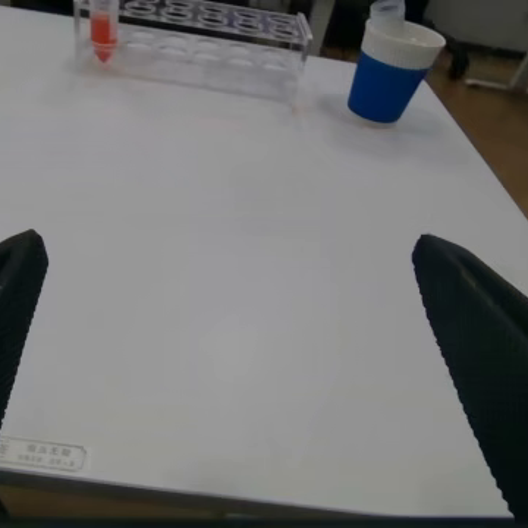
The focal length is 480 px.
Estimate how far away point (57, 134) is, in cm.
41.9
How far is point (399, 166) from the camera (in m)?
0.458
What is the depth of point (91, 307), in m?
0.283
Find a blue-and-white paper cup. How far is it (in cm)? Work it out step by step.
Pixel: (401, 44)
Edge pixels: (358, 64), (421, 79)
Apparent span = √((421 − 358)² + (79 − 64)²) = 65 px
True span ≈ 6.3 cm
Depth = focal length × true span / apparent span = 480 × 6.3 / 65 = 46.5 cm
